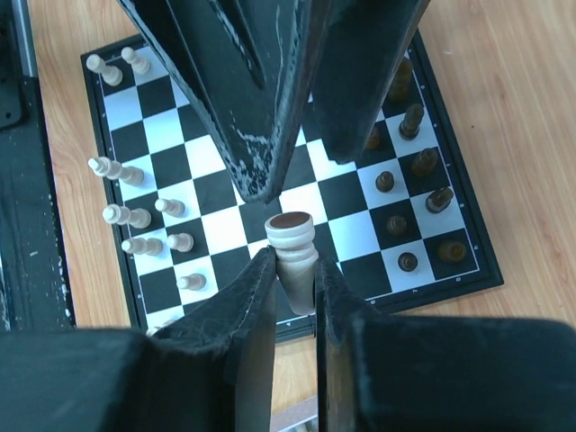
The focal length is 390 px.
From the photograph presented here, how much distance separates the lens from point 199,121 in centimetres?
36.2

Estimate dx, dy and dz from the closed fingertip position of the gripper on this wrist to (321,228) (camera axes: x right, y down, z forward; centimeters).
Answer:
(2.5, -0.7, 17.8)

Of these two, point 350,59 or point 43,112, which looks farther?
point 43,112

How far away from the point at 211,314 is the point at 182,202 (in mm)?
283

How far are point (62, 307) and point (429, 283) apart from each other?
35.0 centimetres

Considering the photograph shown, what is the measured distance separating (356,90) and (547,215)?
0.826ft

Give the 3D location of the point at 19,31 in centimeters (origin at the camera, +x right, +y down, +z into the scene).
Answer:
(-29.2, -20.2, 43.6)

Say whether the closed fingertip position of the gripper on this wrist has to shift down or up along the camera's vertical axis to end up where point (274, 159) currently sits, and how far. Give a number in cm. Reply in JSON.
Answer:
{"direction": "up", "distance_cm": 3.3}

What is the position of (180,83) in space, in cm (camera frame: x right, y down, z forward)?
(-3.0, -3.8, 11.1)

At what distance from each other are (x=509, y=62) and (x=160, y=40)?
335mm

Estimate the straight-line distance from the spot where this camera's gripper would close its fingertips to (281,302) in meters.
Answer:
0.188

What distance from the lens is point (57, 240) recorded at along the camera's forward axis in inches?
15.92

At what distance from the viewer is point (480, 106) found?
1.087 ft

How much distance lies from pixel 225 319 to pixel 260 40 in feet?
0.221

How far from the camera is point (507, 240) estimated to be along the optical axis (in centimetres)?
31.5

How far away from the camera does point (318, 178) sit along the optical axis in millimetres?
333

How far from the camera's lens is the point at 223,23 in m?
0.099

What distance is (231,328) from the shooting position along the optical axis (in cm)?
7.9

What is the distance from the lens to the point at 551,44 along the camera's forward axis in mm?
324

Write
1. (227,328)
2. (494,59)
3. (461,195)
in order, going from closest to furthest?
1. (227,328)
2. (461,195)
3. (494,59)

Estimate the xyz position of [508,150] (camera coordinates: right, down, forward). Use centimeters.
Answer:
(19.2, -5.7, 32.3)

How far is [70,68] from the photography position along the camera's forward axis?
0.423 m

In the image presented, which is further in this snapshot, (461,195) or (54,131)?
(54,131)

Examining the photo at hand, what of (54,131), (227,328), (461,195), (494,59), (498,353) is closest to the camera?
(498,353)

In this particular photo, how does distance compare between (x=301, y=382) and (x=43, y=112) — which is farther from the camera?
(x=43, y=112)

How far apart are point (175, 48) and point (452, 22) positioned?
1.068 feet

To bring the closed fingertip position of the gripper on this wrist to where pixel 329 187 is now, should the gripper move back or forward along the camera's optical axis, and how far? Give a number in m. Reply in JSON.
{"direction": "forward", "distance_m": 0.181}
